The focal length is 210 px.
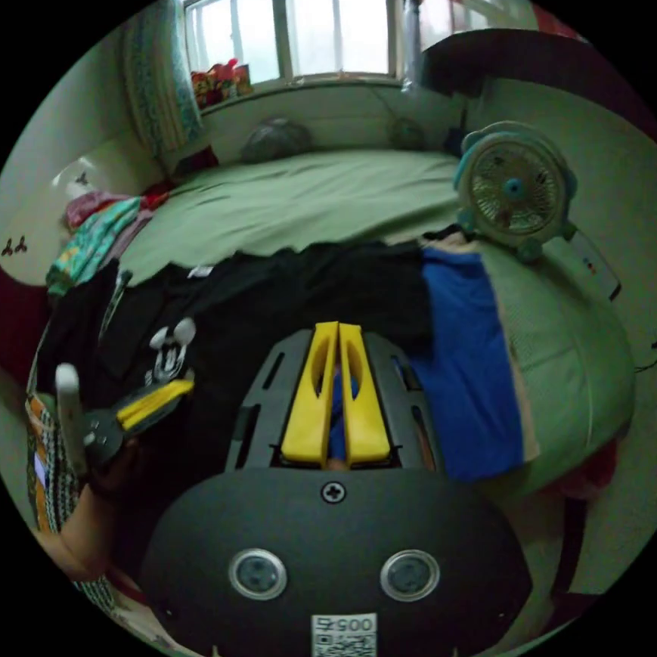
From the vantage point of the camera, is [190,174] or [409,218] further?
[190,174]

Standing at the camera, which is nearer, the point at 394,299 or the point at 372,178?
the point at 394,299

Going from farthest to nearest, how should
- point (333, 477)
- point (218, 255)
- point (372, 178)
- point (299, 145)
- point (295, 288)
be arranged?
1. point (299, 145)
2. point (372, 178)
3. point (218, 255)
4. point (295, 288)
5. point (333, 477)

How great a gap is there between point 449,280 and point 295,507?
47.9 cm

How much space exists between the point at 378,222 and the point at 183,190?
68.72 inches

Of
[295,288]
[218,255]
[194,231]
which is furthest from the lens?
[194,231]

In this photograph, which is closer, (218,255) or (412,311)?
(412,311)

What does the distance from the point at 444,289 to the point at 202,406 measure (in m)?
0.54

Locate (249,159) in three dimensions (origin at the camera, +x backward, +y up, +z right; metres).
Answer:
(-1.454, 1.466, -0.704)

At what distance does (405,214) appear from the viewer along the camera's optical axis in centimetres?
68.7

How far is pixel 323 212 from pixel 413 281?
1.668 feet

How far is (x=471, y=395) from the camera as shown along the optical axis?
28.9cm

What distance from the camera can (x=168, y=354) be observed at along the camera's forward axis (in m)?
0.44

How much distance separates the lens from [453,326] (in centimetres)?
36.7

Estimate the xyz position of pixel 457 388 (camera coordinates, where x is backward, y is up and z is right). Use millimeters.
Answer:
(-306, -100, 213)

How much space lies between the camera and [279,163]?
1.31 meters

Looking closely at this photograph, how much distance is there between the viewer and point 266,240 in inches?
26.56

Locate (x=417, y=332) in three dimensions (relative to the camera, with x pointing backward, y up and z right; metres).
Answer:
(-0.364, -0.006, 0.161)

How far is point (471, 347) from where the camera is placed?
1.126 ft

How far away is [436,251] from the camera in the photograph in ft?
1.45

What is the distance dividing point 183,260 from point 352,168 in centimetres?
105.5

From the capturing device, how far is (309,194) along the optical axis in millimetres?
888

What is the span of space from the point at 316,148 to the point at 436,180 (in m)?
1.20
